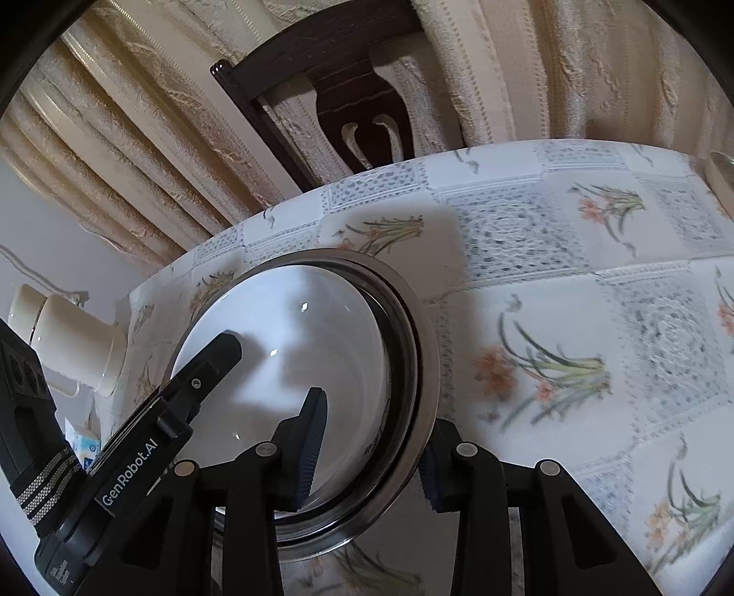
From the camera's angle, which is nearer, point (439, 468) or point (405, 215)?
point (439, 468)

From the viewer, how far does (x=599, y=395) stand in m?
0.116

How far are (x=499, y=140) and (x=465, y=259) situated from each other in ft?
1.059

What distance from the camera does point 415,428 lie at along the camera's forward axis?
91 millimetres

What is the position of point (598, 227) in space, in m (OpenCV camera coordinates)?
(0.175, -0.072, 0.153)

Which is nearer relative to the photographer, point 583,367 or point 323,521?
point 323,521

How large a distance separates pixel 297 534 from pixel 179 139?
0.615 meters

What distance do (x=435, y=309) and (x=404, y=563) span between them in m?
0.158

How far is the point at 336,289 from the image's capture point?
133 millimetres

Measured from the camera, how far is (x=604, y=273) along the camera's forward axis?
140 millimetres

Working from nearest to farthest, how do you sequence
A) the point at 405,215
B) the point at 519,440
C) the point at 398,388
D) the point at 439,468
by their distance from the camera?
the point at 439,468, the point at 398,388, the point at 519,440, the point at 405,215

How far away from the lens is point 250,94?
13.99 inches

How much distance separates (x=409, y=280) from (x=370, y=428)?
0.121 metres

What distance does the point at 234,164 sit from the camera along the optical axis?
0.512 metres

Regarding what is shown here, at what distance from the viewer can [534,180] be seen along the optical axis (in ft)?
0.625

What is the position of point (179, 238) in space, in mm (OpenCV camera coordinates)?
(-519, -232, 624)

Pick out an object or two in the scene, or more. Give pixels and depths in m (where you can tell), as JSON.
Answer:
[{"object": "small blue-and-white box", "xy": [87, 447]}, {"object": "white jug", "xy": [69, 339]}, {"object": "white bowl", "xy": [298, 344], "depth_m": 0.150}]

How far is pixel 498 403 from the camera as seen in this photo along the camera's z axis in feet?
0.457
